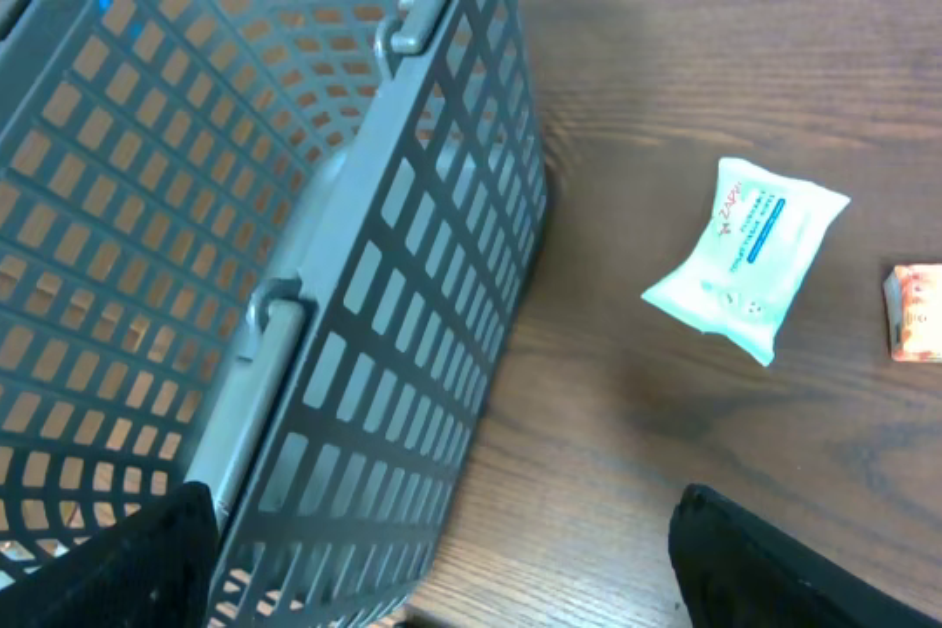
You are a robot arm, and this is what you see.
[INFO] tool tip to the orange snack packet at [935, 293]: 14 inches
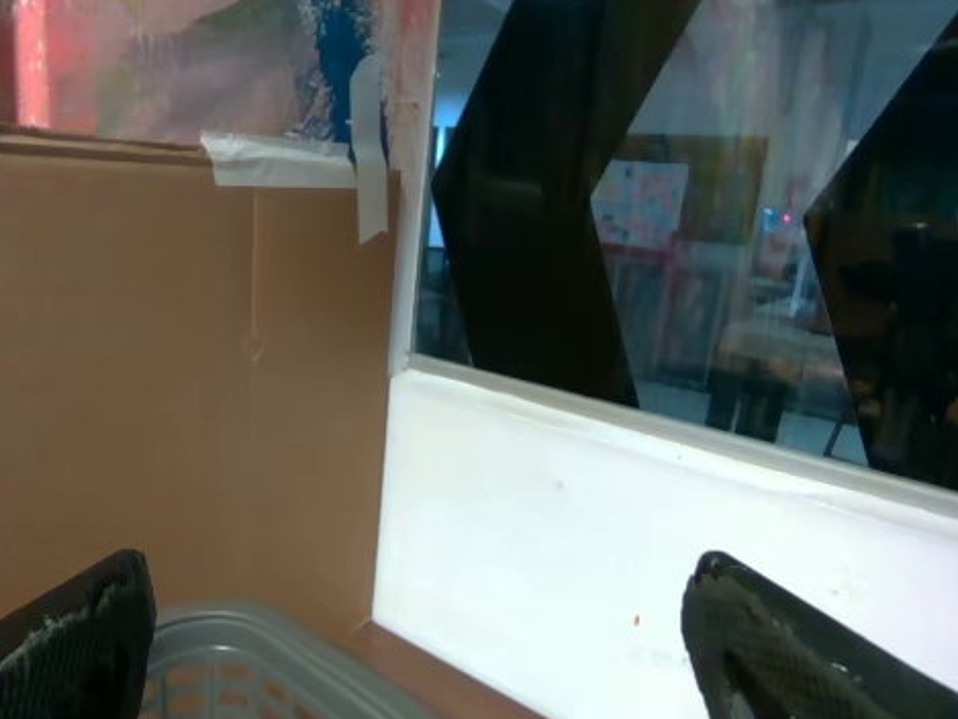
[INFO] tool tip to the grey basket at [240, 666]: 18 inches
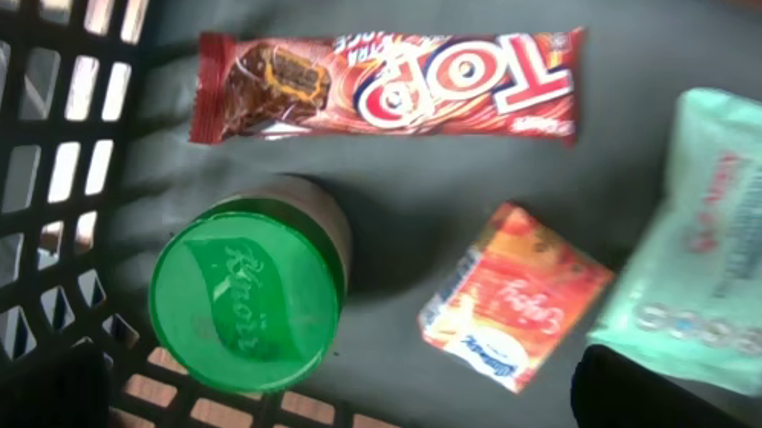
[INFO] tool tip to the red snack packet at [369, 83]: 6 inches
